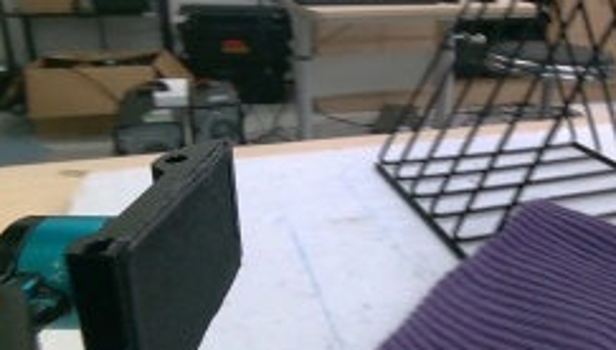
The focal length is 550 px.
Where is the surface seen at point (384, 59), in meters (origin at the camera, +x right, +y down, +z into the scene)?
(0.285, -0.428, 2.006)

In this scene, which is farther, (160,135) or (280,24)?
(280,24)

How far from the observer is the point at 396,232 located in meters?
0.339

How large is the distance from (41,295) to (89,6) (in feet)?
10.138

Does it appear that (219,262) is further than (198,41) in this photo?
No

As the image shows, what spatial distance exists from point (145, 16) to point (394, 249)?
293.4cm

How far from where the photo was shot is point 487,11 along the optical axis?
1.608 meters

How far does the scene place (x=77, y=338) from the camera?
0.895 ft

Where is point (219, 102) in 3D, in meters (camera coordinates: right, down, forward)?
(-0.264, -0.224, 1.738)

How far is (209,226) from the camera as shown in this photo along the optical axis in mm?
92

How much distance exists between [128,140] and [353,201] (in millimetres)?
1214

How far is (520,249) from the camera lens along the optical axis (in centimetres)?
27.0

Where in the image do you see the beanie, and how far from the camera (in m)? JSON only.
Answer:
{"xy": [566, 336], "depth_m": 0.211}

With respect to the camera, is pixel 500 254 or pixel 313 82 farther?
pixel 313 82

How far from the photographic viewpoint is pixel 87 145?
94.12 inches

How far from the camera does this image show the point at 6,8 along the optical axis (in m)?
2.902

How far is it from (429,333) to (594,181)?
248 mm

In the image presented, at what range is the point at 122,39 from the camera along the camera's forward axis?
120.36 inches
